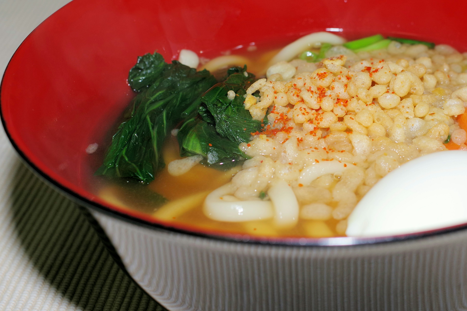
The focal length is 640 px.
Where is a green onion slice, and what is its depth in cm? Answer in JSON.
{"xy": [412, 41], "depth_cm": 30.5}
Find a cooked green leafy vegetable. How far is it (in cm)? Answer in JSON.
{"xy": [152, 115], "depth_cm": 26.5}
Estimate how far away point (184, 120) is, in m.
0.27
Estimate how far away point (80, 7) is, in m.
0.26
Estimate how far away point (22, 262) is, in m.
0.24
